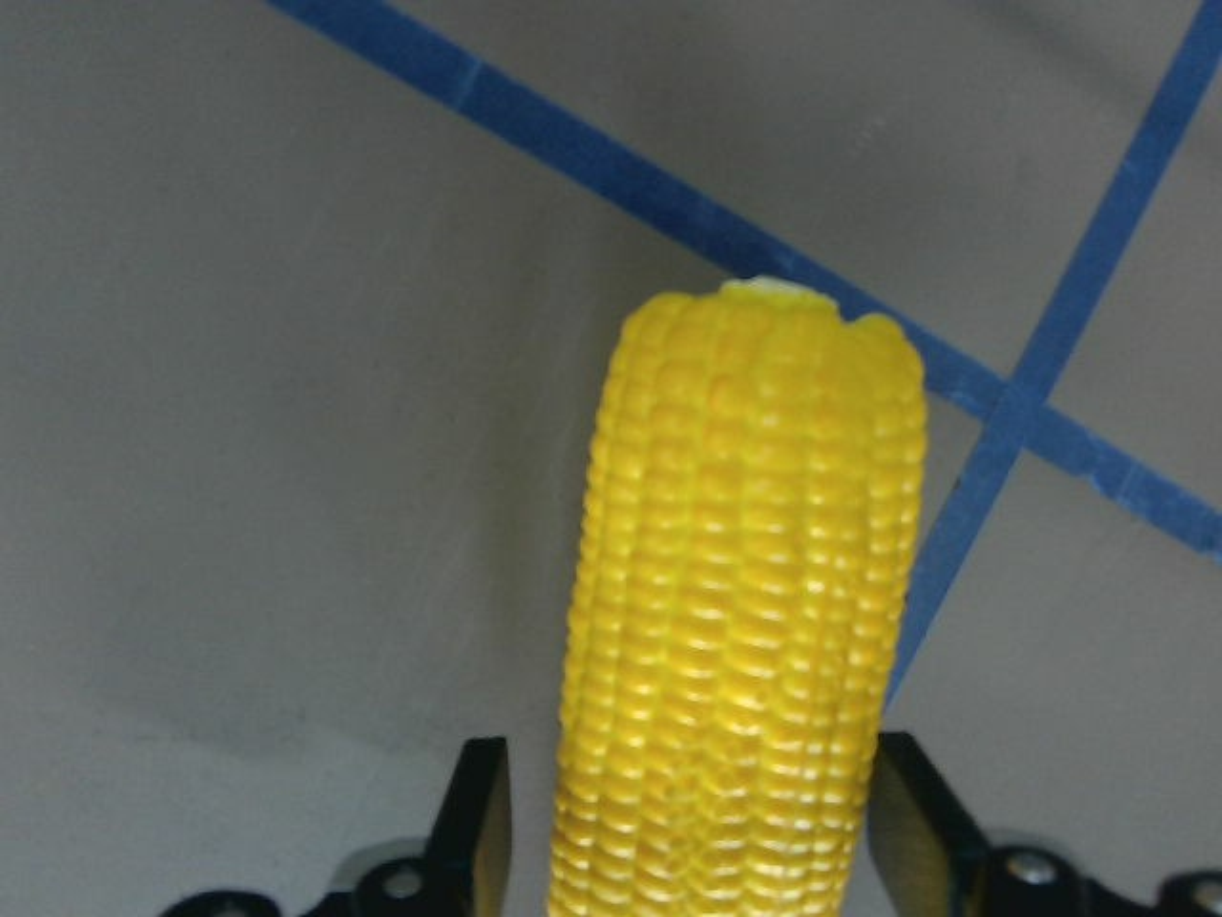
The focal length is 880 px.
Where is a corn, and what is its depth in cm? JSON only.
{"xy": [757, 453], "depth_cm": 12.0}
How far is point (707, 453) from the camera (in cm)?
12.1
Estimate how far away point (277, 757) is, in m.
0.156
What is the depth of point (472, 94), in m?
0.149
